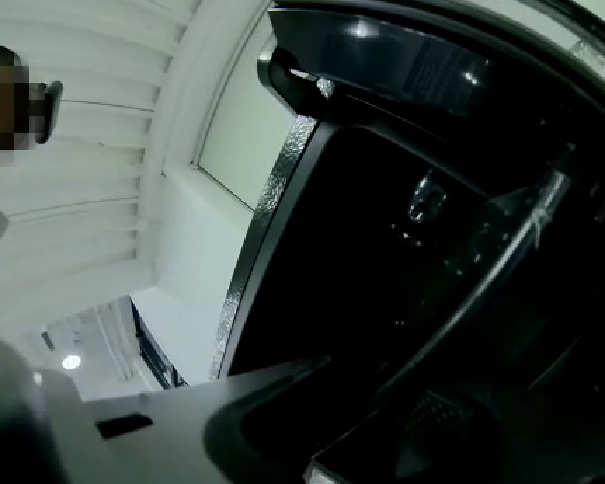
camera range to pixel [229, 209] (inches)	50.0
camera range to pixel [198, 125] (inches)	58.0
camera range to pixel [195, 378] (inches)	83.1
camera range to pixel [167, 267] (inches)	71.1
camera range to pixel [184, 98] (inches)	51.4
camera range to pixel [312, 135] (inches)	5.1
